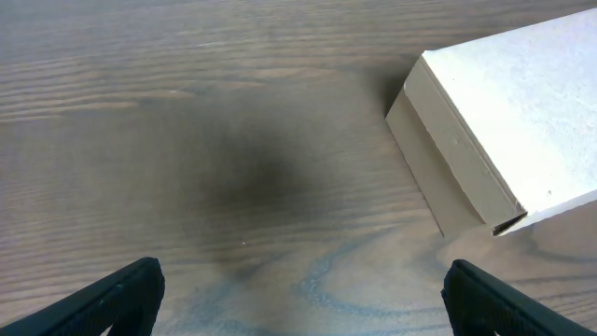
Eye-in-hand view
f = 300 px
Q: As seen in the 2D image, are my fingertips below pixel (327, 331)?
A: no
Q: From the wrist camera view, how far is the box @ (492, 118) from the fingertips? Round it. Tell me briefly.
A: roughly 19 cm
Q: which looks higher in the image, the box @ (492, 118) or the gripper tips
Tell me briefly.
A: In the image, the box @ (492, 118) appears higher than the gripper tips.
